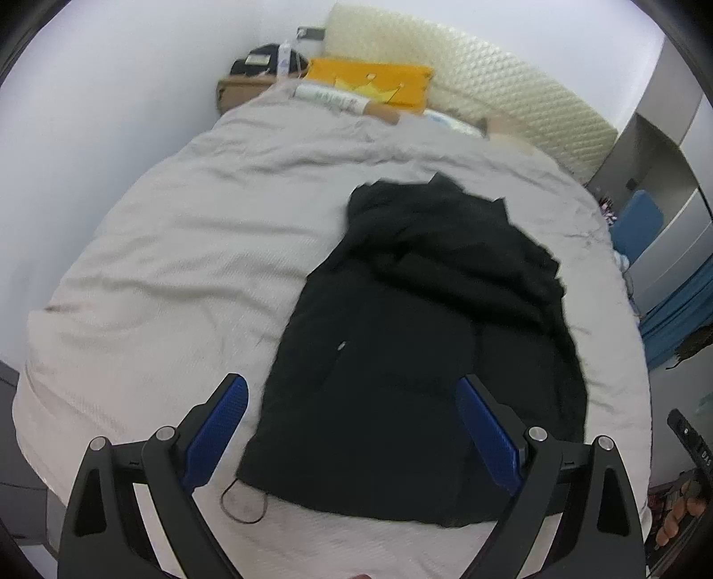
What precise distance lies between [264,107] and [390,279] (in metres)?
0.926

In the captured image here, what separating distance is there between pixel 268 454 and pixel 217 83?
1767 mm

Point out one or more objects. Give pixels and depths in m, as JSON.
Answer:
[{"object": "cream quilted headboard", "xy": [490, 80], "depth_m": 1.018}, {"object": "large black garment", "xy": [414, 338], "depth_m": 0.418}, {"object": "yellow pillow", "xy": [369, 85], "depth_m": 1.090}, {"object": "grey bedspread", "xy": [170, 249], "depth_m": 0.454}]

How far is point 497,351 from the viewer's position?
0.440m

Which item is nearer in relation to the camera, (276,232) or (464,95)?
(276,232)

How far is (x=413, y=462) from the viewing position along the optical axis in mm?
314

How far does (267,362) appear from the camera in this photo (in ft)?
1.285

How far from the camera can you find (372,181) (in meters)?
0.687

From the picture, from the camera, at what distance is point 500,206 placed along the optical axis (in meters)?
0.657

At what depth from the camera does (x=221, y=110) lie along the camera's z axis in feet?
4.061

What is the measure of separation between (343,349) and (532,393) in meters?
0.364

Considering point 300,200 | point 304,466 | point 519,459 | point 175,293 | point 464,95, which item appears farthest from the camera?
point 464,95

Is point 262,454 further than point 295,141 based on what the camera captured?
No

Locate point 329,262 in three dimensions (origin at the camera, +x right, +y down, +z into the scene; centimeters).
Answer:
(-4.1, -5.9, 47.0)

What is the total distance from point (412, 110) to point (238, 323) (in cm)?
127.6

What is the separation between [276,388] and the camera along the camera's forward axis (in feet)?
1.127

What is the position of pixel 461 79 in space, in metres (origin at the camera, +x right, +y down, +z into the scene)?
(0.597, -1.196, 1.075)

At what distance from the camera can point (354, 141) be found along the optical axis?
2.581ft
